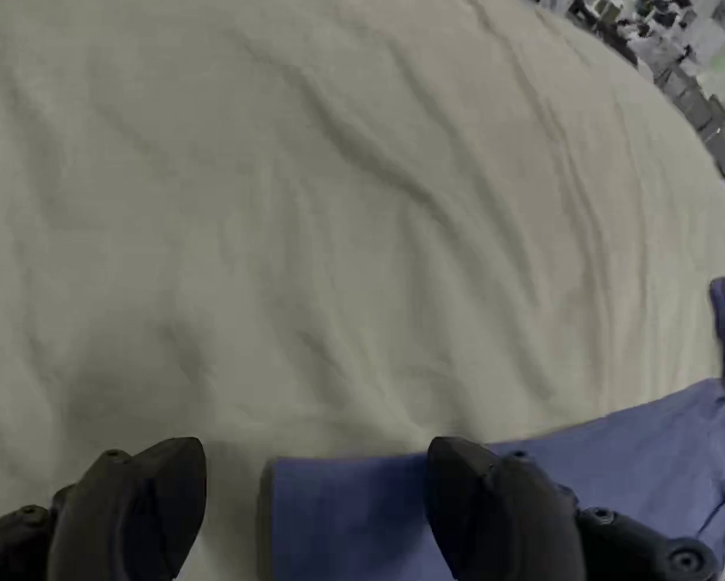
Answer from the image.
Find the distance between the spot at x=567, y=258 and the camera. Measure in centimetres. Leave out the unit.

18.1

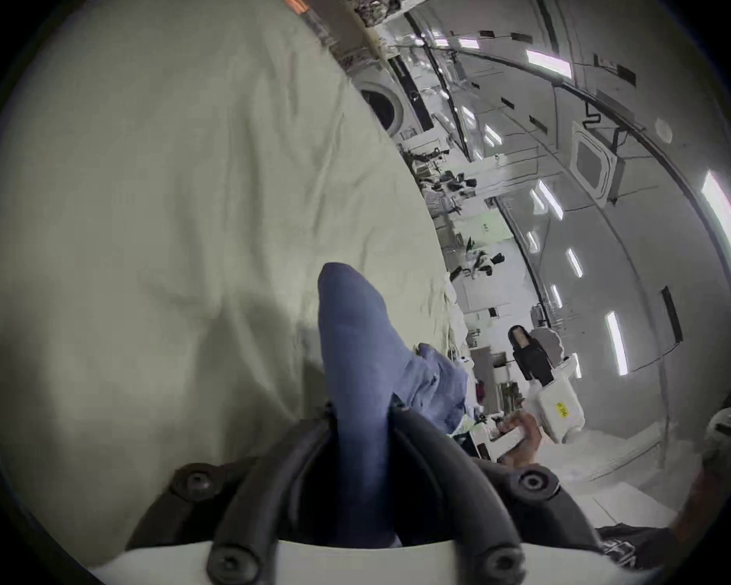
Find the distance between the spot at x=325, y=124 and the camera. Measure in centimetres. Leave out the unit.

24.8

